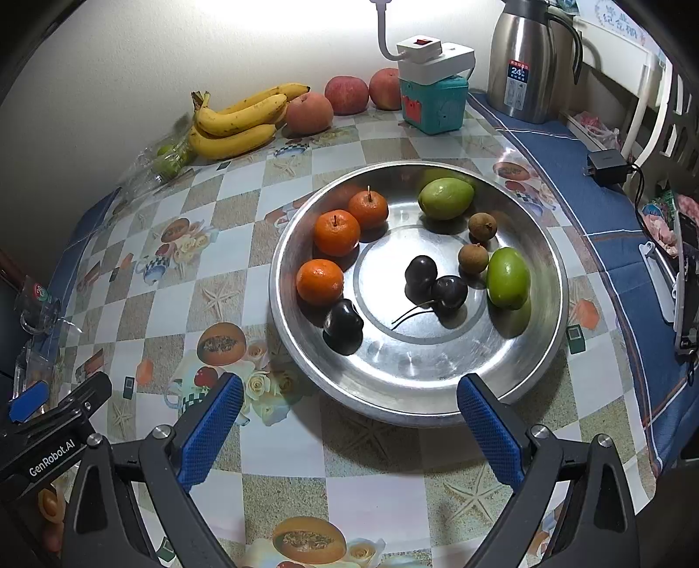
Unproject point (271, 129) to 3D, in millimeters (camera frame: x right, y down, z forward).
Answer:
(-120, -265, 341)

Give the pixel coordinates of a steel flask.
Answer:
[531, 57]

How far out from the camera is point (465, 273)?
211mm

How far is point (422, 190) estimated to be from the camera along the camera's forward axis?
9.72 inches

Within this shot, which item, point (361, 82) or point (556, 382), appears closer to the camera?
point (556, 382)

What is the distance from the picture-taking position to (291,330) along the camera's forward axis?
0.583 feet

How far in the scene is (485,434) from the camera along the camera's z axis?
79 millimetres

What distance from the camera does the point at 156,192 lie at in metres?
0.372

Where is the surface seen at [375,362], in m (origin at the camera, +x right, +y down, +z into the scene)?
(0.020, 0.045, 0.190)

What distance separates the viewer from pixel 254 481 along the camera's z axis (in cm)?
15.9

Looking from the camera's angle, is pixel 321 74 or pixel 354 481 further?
pixel 321 74

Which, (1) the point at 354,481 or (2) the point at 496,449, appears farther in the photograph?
(1) the point at 354,481

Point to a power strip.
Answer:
[437,67]

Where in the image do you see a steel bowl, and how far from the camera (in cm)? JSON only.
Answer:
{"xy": [542, 245], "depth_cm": 18.0}

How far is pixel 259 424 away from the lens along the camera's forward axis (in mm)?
180

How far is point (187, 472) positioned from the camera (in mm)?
55

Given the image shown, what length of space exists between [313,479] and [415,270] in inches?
6.70

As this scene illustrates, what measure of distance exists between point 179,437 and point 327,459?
12.6 centimetres

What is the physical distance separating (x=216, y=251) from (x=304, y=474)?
0.238 metres

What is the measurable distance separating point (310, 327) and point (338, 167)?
20.6 cm
